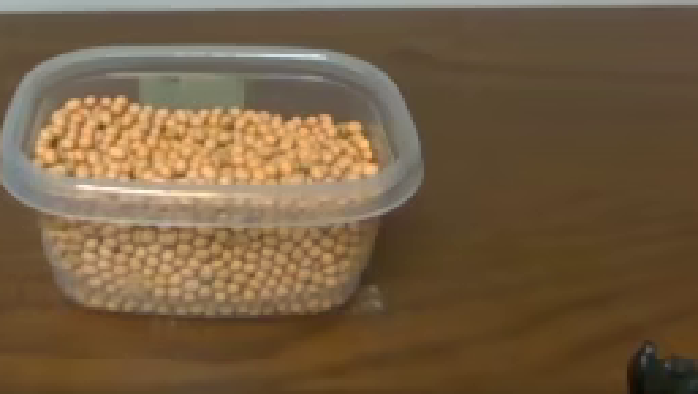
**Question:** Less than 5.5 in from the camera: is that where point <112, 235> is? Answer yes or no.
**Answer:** No.

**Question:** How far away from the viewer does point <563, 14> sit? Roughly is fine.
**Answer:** Approx. 64 cm.

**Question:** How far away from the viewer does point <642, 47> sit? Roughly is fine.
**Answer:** Approx. 61 cm.

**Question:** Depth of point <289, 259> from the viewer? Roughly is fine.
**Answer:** Approx. 33 cm.

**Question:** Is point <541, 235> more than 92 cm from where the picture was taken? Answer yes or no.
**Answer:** No.

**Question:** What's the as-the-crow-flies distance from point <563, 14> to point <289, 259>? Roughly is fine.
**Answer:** Approx. 39 cm.

